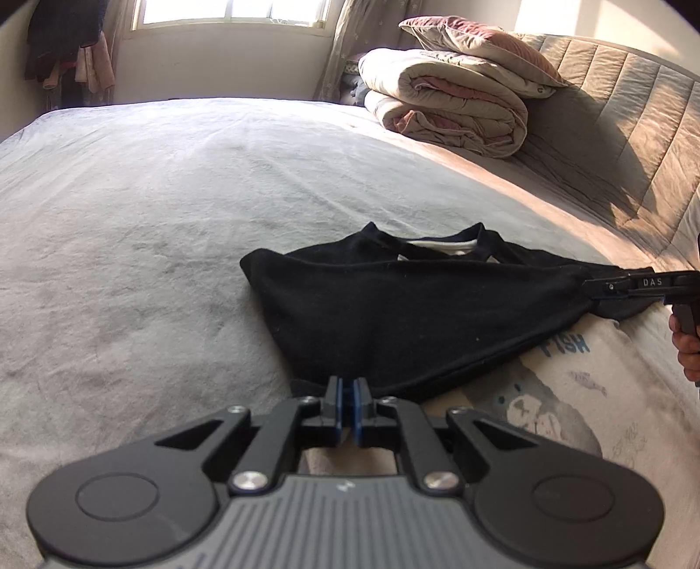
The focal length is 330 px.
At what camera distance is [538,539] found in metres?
0.038

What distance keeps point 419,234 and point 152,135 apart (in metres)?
0.600

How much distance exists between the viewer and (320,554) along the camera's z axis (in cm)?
4.2

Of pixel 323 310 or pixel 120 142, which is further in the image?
pixel 120 142

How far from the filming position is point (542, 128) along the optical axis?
877mm

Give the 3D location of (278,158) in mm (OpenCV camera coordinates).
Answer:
(-107, -241, 479)

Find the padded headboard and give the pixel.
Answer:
(621,122)

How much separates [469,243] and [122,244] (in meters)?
0.361

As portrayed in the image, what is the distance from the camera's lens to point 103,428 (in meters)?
0.128

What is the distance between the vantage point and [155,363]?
0.547ft

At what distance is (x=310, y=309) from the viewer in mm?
212

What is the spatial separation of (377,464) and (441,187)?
48.8 centimetres

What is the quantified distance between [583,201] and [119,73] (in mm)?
2660

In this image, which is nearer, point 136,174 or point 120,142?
point 136,174

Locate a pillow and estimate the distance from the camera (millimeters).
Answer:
(476, 44), 705 millimeters

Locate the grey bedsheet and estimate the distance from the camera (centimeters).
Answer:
(153, 210), 29.5 centimeters

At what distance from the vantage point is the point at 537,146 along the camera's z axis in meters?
0.900

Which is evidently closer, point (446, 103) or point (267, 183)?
point (267, 183)

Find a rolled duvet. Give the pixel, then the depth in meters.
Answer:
(446, 105), 0.811 meters

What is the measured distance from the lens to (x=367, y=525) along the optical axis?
0.159 feet

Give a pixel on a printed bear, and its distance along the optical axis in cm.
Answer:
(537,412), 18.7 cm

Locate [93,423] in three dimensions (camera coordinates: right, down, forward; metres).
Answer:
(-0.133, 0.061, 0.127)
